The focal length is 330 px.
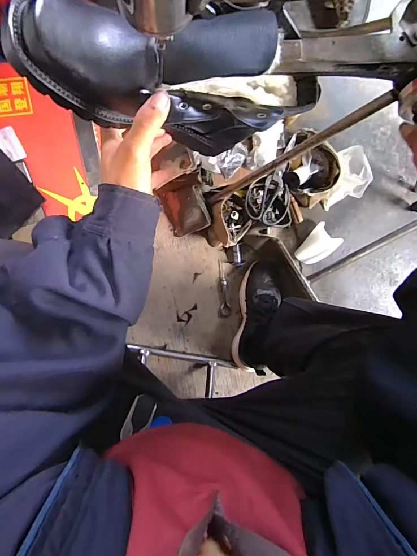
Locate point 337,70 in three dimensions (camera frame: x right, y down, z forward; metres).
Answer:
(0.137, -0.220, 0.350)

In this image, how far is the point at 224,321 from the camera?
2.651 ft

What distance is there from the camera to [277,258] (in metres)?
0.804

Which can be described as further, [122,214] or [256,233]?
[256,233]

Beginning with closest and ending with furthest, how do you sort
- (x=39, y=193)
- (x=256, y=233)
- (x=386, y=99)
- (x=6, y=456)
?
(x=6, y=456) → (x=386, y=99) → (x=39, y=193) → (x=256, y=233)

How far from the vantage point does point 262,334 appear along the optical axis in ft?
2.286

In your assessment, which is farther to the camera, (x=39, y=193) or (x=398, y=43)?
(x=39, y=193)

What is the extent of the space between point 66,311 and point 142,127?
7.06 inches

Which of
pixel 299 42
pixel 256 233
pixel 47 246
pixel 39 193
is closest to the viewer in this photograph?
pixel 47 246

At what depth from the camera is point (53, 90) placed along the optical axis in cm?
31.2

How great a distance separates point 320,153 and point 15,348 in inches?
26.46

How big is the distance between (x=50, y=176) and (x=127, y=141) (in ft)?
1.204

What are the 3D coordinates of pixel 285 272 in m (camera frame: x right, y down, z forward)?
(0.185, -0.014, 0.797)

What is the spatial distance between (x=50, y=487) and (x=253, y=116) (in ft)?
1.128

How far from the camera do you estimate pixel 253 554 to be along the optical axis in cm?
19.7

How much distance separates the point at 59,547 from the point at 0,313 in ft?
0.645

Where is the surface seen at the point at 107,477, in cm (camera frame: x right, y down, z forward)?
(-8.2, 16.2, 26.8)

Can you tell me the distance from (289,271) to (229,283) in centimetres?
14.7

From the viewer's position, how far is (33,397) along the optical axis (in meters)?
0.297

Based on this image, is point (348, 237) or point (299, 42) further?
point (348, 237)

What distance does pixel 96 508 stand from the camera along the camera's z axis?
229 mm

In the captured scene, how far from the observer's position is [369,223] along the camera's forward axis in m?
0.832

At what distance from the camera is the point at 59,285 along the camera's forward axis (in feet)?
0.925
